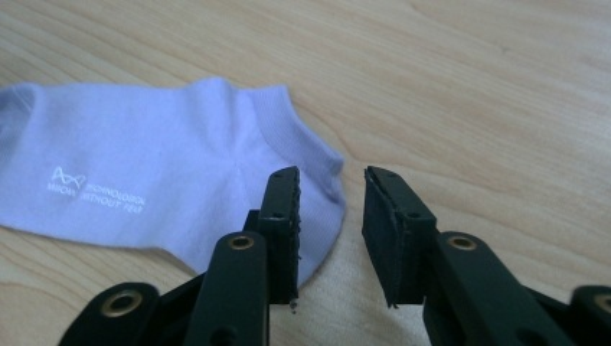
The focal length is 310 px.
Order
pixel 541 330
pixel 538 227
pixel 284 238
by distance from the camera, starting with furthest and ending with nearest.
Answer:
pixel 538 227 > pixel 284 238 > pixel 541 330

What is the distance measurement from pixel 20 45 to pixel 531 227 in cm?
28.1

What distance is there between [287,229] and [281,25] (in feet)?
0.481

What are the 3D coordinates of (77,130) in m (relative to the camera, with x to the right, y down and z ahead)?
(-0.103, -0.019, 0.141)

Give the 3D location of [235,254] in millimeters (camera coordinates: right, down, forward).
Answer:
(-14, 17, 64)

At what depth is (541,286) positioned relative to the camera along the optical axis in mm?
106

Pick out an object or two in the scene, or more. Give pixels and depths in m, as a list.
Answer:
- light purple sock (144, 179): 0.118 m

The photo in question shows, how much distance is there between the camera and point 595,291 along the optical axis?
5.6cm

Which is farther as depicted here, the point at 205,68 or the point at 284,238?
the point at 205,68

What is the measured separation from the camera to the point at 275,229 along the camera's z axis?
7.1 centimetres

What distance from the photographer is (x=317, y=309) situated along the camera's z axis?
0.107 metres

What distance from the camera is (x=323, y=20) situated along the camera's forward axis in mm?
180

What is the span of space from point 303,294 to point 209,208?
0.145ft

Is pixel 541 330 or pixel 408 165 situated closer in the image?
pixel 541 330

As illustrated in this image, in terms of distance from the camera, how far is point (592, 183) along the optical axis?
4.82 inches

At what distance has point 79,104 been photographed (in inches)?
5.98

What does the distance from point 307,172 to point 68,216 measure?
0.100m

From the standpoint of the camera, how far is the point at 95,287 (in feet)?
0.379
